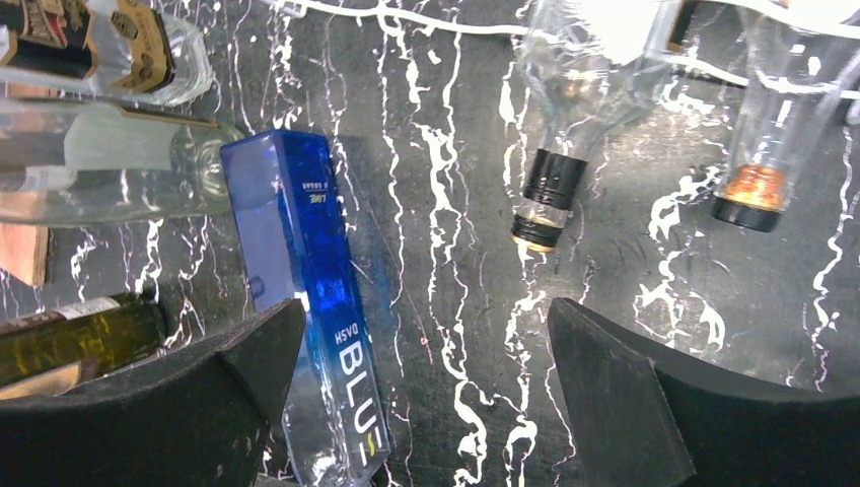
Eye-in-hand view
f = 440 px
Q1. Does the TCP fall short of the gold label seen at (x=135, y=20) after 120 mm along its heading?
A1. Yes.

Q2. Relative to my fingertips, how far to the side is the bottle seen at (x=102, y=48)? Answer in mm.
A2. Left: 223 mm.

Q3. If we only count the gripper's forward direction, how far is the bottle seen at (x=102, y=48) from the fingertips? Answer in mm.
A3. Roughly 223 mm.

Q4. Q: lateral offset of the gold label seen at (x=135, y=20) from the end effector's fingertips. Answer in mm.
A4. Left: 217 mm.

